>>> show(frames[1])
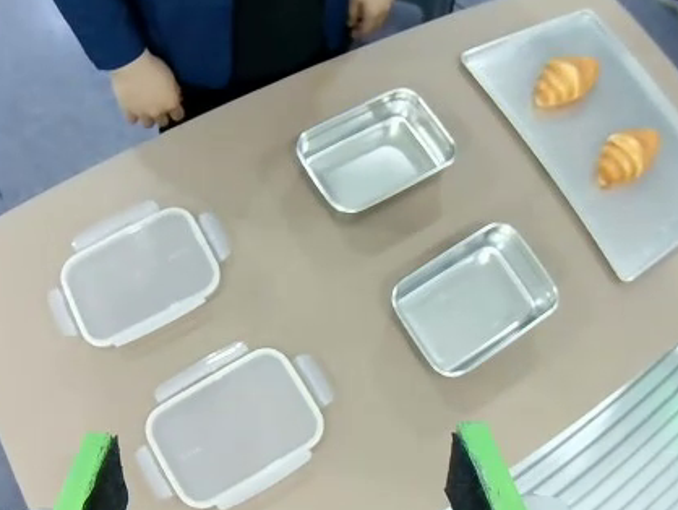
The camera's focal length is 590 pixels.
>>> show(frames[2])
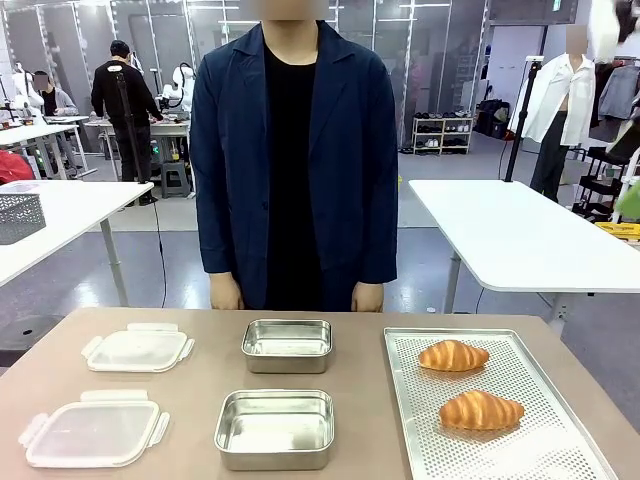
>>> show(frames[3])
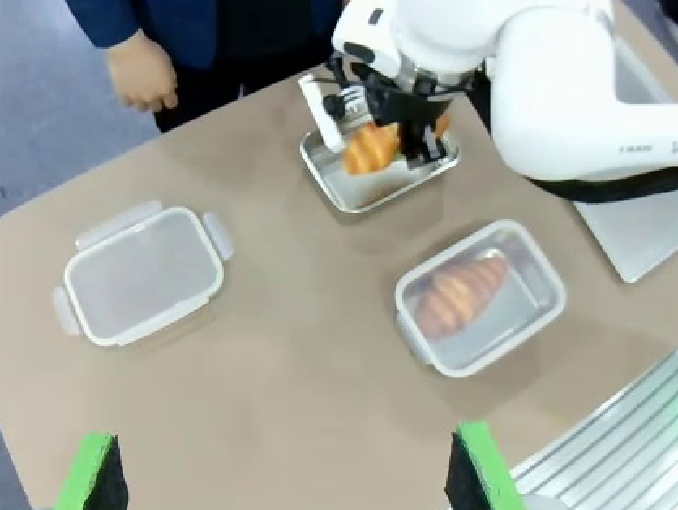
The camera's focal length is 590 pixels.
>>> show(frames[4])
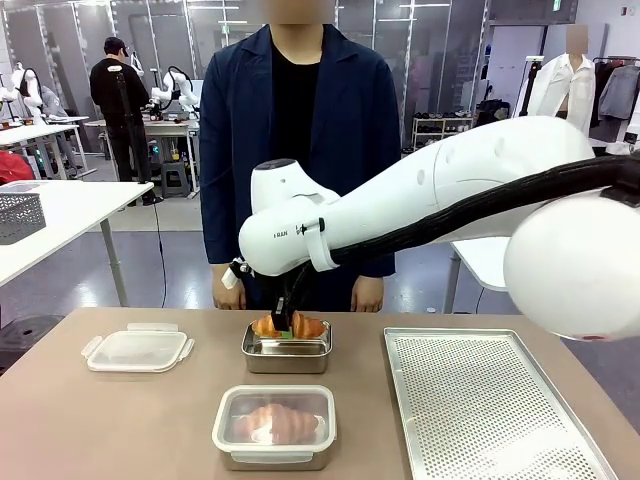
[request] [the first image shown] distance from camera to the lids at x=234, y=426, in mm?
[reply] 646 millimeters.
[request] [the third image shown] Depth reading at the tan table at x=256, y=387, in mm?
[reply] 665 millimeters.
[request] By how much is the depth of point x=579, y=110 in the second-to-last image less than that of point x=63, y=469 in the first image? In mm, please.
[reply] 227 millimeters.
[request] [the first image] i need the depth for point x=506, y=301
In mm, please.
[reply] 723 millimeters.
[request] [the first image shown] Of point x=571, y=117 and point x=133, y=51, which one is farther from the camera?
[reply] Point x=571, y=117.
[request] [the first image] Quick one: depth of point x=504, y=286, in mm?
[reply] 729 millimeters.
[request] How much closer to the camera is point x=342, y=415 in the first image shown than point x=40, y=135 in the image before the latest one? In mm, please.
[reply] 1089 millimeters.
